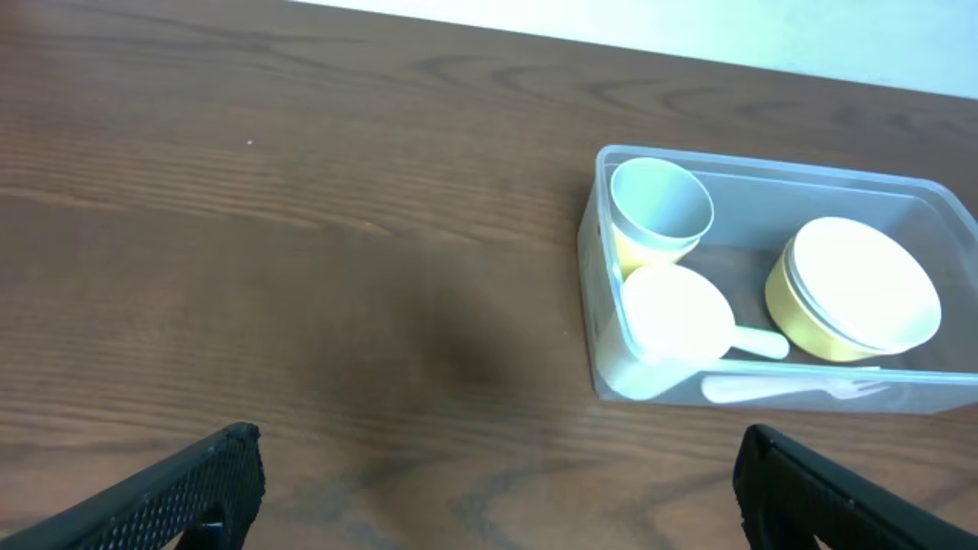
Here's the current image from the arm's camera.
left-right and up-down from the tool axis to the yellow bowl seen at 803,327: right by 9.7 in; down by 5.4 in
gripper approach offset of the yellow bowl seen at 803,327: 10.3 in
